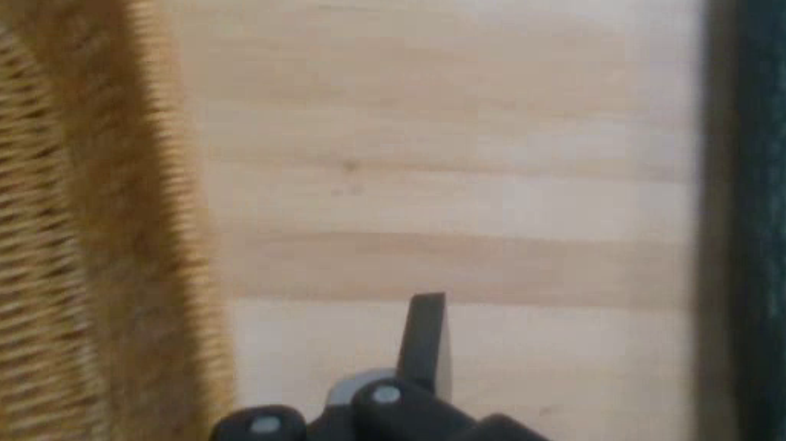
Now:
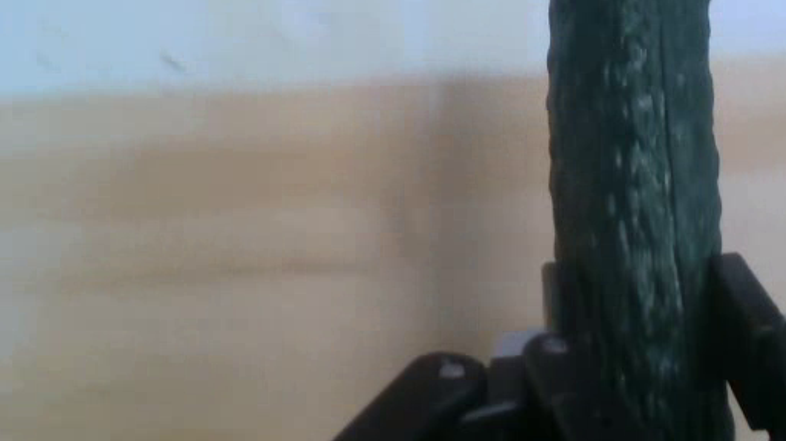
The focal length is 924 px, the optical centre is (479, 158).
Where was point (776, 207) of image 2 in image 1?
out of view
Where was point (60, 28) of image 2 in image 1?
out of view
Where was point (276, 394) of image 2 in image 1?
[475, 33]
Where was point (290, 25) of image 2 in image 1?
out of view
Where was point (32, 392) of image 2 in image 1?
[292, 1]
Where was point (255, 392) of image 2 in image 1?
[459, 29]
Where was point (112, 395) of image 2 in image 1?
[352, 13]
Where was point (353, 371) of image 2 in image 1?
[534, 25]
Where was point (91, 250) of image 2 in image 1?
out of view
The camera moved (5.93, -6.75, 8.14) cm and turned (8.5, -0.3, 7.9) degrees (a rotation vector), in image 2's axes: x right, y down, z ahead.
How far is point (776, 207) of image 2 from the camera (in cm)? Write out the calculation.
Same point in image 1: out of view, so can't triangulate
Depth by eye ≈ 32.6 cm
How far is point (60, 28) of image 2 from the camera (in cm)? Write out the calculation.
Same point in image 1: out of view, so can't triangulate
Depth by eye ≈ 35.5 cm
